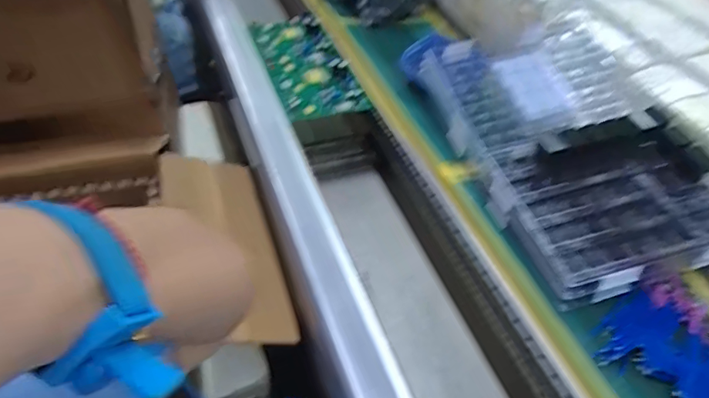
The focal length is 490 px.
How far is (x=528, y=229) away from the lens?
461 millimetres

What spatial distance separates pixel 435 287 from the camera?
1.884 ft

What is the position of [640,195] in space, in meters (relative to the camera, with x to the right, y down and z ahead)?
(0.283, -0.003, 0.474)

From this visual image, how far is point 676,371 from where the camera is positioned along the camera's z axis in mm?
389

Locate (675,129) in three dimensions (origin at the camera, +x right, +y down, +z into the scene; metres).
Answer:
(0.335, -0.072, 0.500)

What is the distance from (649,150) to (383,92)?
0.361 m

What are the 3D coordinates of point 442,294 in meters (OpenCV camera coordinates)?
(0.103, 0.112, 0.570)

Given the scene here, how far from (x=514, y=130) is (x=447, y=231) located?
14.1cm

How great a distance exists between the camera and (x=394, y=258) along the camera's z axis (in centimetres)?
60.1

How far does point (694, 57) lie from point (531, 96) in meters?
0.286

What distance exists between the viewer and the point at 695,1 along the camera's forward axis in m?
0.806

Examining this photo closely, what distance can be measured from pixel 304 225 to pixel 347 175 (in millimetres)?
223

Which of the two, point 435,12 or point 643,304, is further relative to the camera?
point 435,12

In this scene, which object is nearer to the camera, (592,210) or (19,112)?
(592,210)

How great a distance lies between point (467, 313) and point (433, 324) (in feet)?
0.160

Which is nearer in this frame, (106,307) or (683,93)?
(106,307)

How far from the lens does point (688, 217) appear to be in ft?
1.484

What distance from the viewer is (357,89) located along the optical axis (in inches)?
26.99

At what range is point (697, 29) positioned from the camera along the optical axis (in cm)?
72.2

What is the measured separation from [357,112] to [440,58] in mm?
134

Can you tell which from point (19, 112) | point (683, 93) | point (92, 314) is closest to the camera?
point (92, 314)

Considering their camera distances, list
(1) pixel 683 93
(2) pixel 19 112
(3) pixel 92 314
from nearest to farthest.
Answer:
(3) pixel 92 314 < (1) pixel 683 93 < (2) pixel 19 112

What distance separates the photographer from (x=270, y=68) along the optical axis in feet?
2.412
